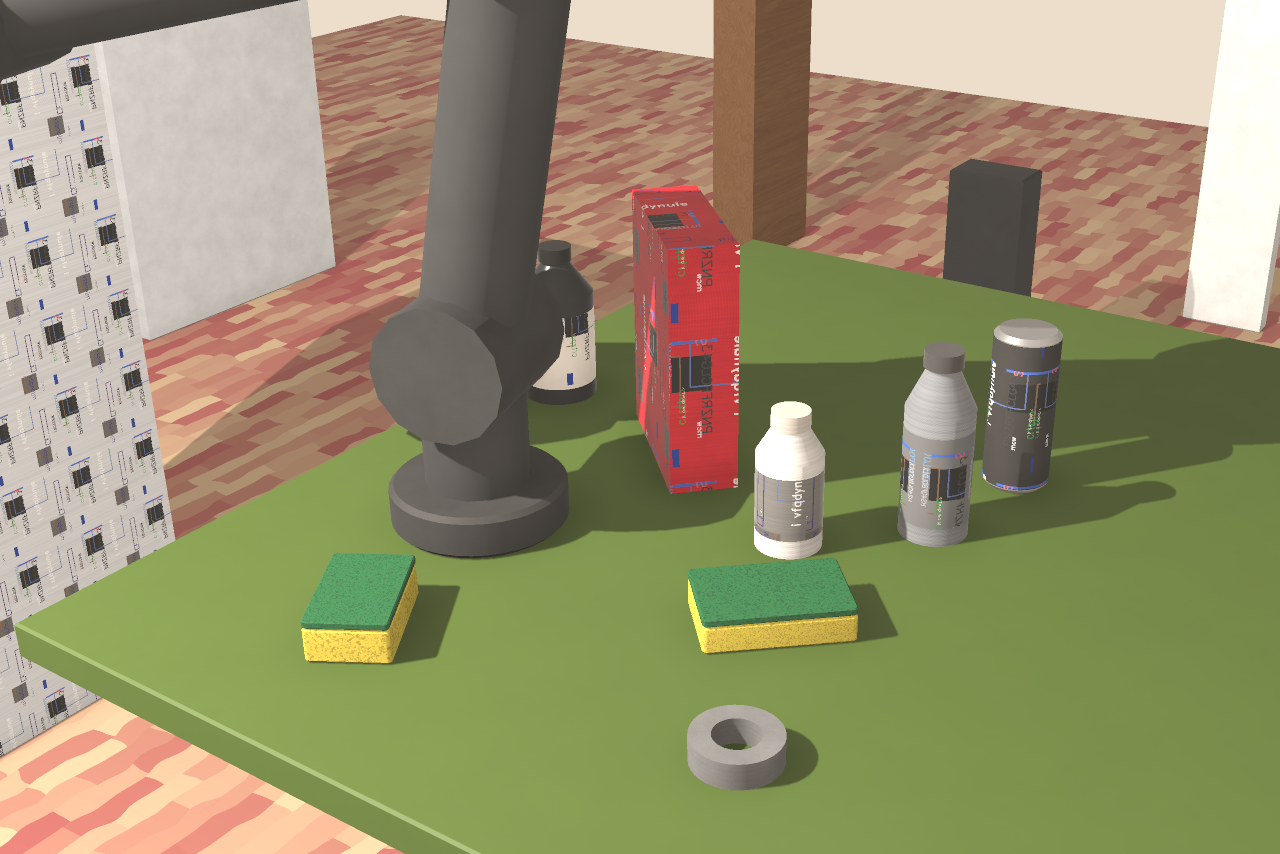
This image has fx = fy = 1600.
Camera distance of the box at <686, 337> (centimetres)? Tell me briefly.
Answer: Close to 125 cm.
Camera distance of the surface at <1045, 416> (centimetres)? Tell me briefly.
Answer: Close to 127 cm.
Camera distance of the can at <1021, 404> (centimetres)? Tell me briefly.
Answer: Close to 126 cm.
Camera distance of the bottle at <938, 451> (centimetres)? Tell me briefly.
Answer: Close to 119 cm.
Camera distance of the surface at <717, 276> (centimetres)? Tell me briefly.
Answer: Close to 123 cm.
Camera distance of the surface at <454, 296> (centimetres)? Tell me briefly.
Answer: Close to 115 cm.
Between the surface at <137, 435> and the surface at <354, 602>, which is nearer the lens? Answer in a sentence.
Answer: The surface at <354, 602> is closer.
